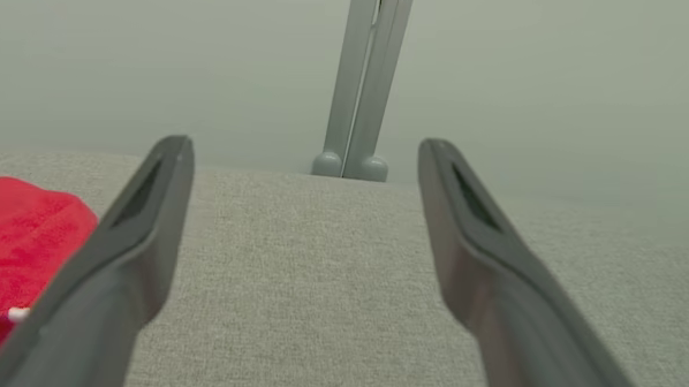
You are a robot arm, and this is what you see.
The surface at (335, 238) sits 390 mm from the camera.
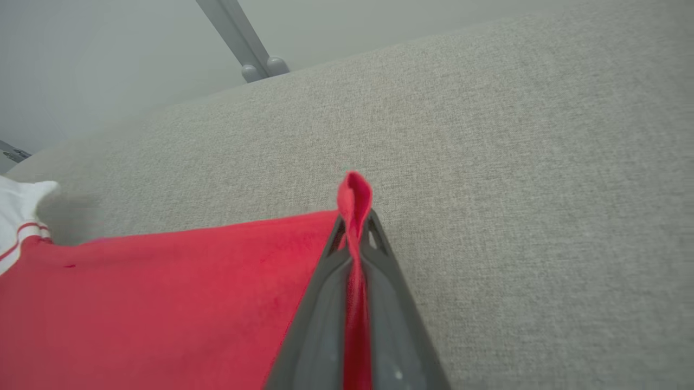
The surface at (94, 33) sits 534 mm from the camera.
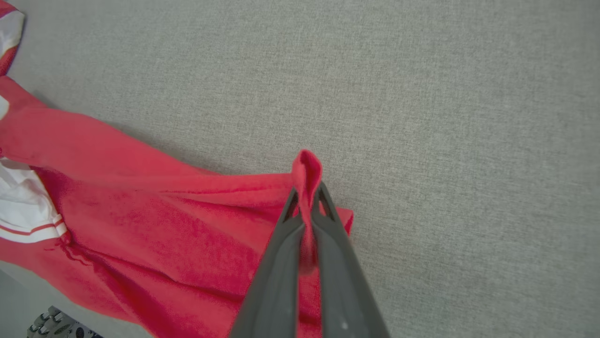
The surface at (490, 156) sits 152 mm from the camera.
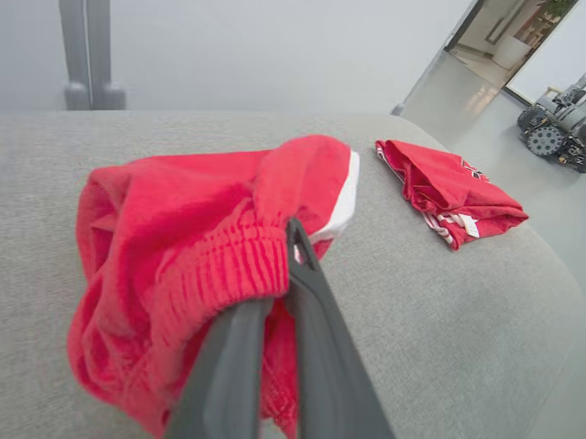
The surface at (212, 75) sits 656 mm from the camera.
